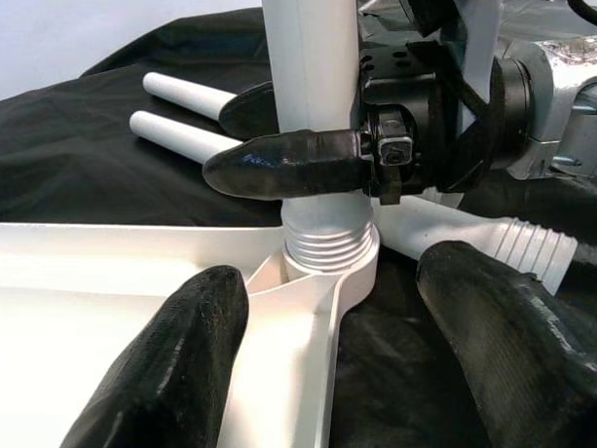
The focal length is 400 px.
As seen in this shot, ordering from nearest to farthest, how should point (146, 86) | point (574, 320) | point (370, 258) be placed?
point (574, 320), point (370, 258), point (146, 86)

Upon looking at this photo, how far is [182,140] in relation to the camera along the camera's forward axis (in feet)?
0.988

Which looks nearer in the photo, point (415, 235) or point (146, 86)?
point (415, 235)

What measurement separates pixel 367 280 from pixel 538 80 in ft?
0.374

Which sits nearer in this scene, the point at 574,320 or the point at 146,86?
the point at 574,320

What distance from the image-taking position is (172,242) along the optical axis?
8.89 inches

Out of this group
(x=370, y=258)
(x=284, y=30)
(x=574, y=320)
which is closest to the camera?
(x=574, y=320)

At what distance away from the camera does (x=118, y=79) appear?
420 millimetres

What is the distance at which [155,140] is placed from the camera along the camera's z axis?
1.052 ft

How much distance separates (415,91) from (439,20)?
0.081 feet

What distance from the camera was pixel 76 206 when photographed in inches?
10.83

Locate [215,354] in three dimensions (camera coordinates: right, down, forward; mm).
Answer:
(-16, 25, 75)

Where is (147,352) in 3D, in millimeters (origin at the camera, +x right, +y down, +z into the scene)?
(-24, 21, 63)

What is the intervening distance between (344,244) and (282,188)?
48mm

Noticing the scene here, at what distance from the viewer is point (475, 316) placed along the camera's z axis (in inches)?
3.02

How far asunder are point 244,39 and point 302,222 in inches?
13.79

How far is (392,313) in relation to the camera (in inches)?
8.27

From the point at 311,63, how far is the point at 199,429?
0.122 metres

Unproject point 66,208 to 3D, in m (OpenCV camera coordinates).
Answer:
(-0.162, -0.010, 0.274)

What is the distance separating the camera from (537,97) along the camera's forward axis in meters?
0.151

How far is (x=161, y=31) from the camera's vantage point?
1.535 ft

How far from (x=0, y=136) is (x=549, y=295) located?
40.5 cm

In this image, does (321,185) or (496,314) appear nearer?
(496,314)
